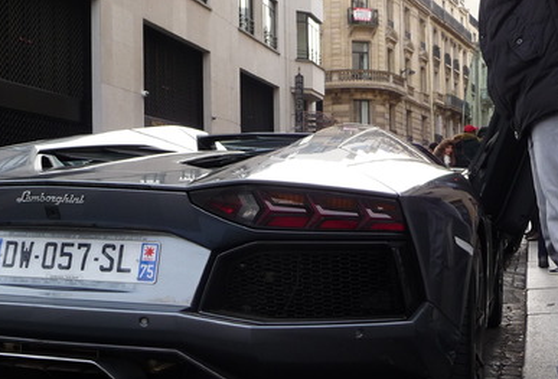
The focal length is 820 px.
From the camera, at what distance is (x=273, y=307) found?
7.11ft

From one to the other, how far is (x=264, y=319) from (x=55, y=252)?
644 millimetres

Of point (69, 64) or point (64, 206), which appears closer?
point (64, 206)

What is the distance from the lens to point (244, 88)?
2736 centimetres

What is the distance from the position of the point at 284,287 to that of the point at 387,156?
0.70m

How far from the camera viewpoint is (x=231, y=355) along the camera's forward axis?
2092 mm

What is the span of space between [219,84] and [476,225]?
70.9ft

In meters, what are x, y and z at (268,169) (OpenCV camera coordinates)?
(-0.03, -0.06, 2.28)

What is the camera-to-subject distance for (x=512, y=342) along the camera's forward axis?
177 inches

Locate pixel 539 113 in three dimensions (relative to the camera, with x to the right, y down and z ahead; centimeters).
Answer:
(81, -24, 258)

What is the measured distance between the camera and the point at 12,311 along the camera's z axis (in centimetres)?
223

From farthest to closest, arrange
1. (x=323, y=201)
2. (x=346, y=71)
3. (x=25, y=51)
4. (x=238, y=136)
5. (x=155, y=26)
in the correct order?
(x=346, y=71) > (x=155, y=26) > (x=25, y=51) > (x=238, y=136) > (x=323, y=201)

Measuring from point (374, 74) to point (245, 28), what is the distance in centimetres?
2830

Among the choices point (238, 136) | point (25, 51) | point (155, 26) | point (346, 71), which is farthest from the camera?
point (346, 71)

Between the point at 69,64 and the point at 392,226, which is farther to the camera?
the point at 69,64

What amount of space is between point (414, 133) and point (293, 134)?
59.5m

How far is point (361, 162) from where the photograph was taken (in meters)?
2.43

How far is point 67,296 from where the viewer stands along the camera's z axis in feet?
7.39

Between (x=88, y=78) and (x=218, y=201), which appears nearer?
(x=218, y=201)

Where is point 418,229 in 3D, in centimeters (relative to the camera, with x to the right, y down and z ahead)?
(37, 11, 219)

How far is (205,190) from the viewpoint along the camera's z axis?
2.19 m

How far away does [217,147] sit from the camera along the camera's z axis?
3.55 m

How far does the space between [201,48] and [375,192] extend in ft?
69.2
